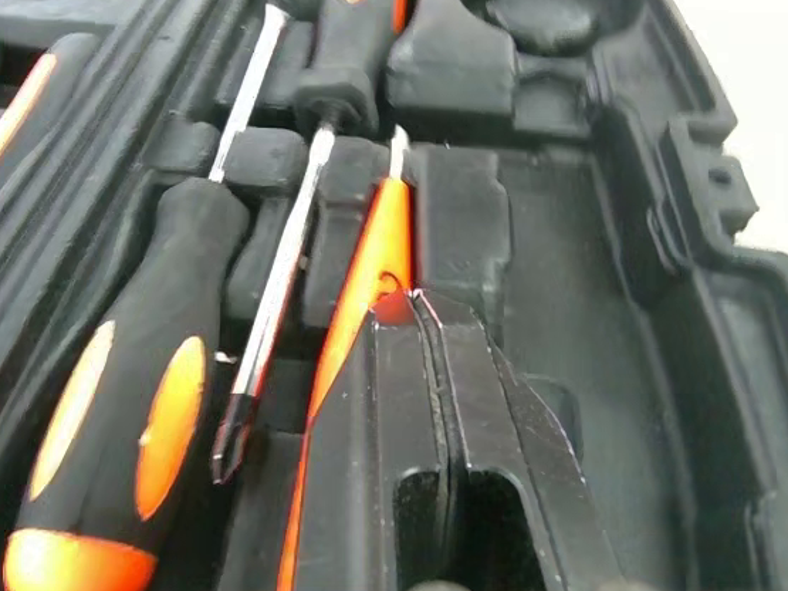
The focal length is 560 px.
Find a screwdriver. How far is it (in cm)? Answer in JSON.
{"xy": [101, 500], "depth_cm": 8.0}
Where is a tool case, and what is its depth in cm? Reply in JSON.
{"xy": [621, 422], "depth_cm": 10.7}
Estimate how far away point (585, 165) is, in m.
0.15
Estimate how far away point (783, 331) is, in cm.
9.8
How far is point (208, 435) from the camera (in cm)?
9.9
